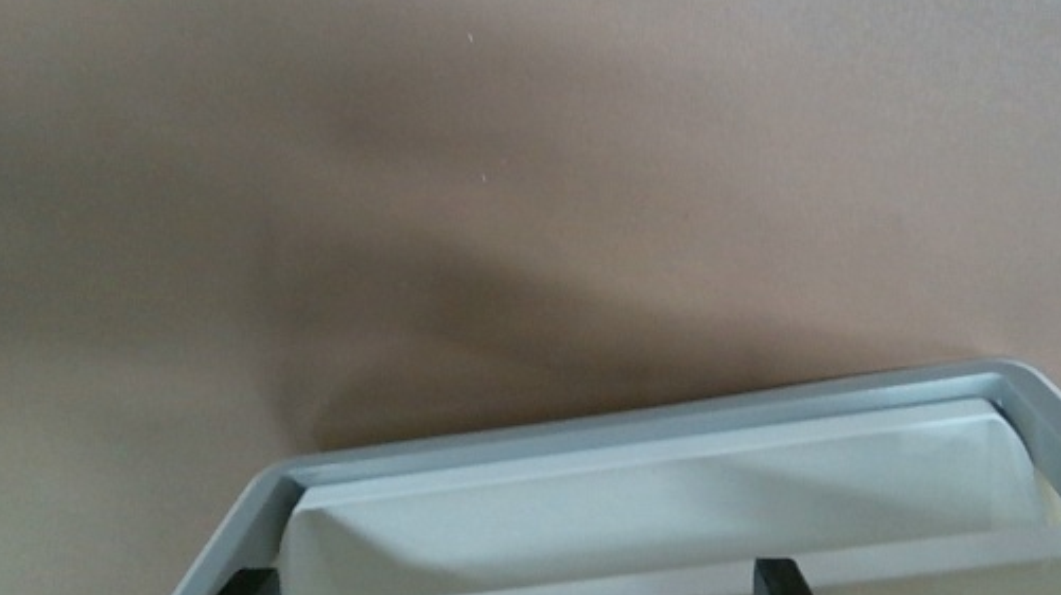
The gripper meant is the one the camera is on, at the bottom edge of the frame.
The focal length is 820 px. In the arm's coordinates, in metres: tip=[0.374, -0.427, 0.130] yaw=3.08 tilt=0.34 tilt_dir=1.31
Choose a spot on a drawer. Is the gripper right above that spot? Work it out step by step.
Drawer: at (738, 488)
Where the gripper would land: (569, 294)
Error right in the image ≈ 0.058 m
Error up in the image ≈ -0.060 m
Image right, in the arm's axes = (cos(yaw), sin(yaw)) = (cos(3.08), sin(3.08)) = (-0.998, 0.062)
Image up, in the arm's axes = (-sin(yaw), cos(yaw)) = (-0.062, -0.998)
Move = error right · image right + error up · image up = 0.058 · (-0.998, 0.062) + (-0.060) · (-0.062, -0.998) = (-0.054, 0.063) m
Goal = tip + move = (0.374, -0.427) + (-0.054, 0.063) = (0.320, -0.364) m
Length of the move = √((-0.054)² + 0.063²) = 0.083 m
Lined up (within 0.02 m)? 0.083 ≥ 0.02, so no
